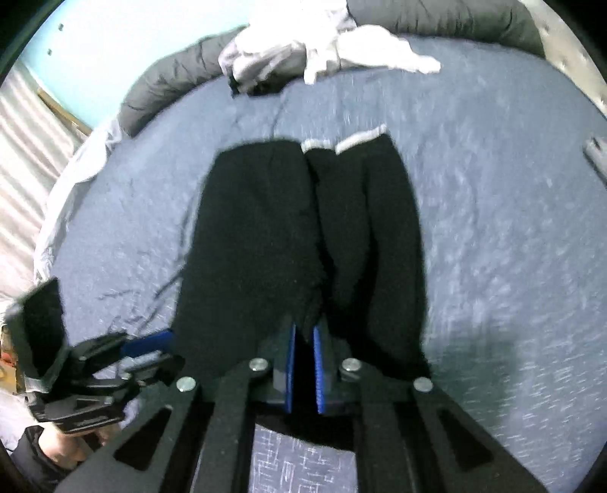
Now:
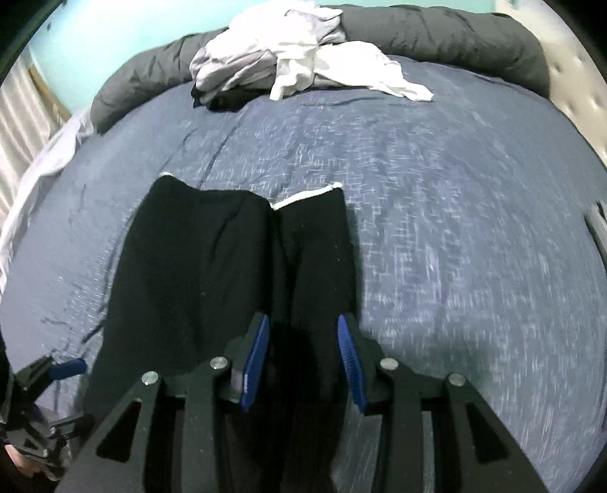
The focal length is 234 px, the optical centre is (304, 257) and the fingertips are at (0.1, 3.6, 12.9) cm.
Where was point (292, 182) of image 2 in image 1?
[347, 135]
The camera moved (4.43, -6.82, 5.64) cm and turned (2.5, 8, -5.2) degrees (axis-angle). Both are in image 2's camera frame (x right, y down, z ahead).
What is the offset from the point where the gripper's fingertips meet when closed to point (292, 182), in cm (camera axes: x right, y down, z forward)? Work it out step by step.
In image 1: (347, 135)
Lens distortion: too large to triangulate
Depth by eye: about 23.8 cm
Right of the camera: about -1.3 cm
Down from the camera: about -8.0 cm
Offset = (right, down, depth) - fingertips = (-1.3, -8.0, 23.8) - (0.1, 3.6, 12.9) = (-1.4, -11.6, 10.9) cm
Is that point where the fingertips would close? no
